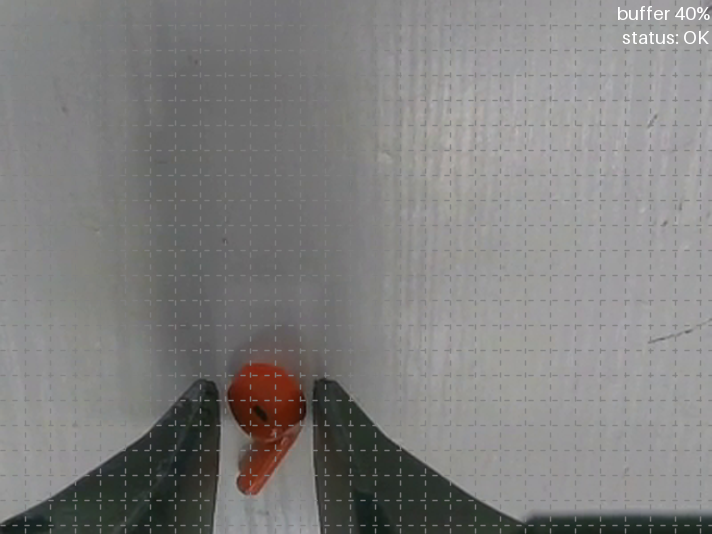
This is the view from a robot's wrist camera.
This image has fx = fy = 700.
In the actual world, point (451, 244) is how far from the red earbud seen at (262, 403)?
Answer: The distance from point (451, 244) to the red earbud seen at (262, 403) is 0.050 m.
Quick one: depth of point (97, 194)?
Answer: Point (97, 194) sits 0.131 m from the camera.
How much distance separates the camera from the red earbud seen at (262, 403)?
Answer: The camera sees the red earbud seen at (262, 403) at a depth of 0.142 m.
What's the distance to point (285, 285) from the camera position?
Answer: Seen from the camera, point (285, 285) lies at a depth of 0.141 m.
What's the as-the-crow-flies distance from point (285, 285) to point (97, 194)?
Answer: Straight-line distance, point (285, 285) to point (97, 194): 0.041 m.
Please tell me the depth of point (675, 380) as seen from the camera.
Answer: Point (675, 380) has a depth from the camera of 0.158 m.
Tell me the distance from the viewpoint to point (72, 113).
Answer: Relative to the camera, point (72, 113) sits at a depth of 0.125 m.
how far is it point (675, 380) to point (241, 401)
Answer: The straight-line distance between point (675, 380) and point (241, 401) is 0.095 m.
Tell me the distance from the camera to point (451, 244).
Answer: The camera sees point (451, 244) at a depth of 0.142 m.
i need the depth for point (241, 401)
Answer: The photo places point (241, 401) at a depth of 0.143 m.
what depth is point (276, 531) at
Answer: In camera coordinates, point (276, 531) has a depth of 0.161 m.
